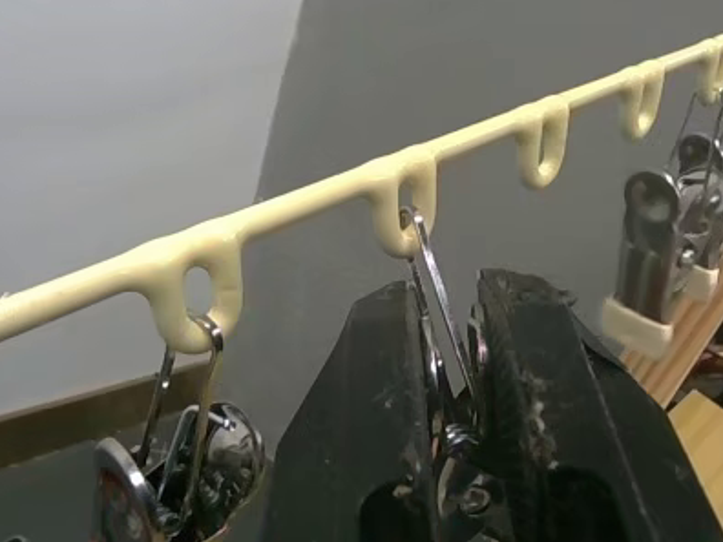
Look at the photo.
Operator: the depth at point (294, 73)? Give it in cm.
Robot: It's about 94 centimeters away.
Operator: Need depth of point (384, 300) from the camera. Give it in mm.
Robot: Depth: 93 millimeters.
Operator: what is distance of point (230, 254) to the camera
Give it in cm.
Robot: 9 centimeters.
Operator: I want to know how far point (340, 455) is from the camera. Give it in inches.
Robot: Its depth is about 3 inches.
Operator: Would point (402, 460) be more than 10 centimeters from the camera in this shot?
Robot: no
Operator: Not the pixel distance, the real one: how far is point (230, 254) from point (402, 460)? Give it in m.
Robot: Estimated: 0.04 meters.
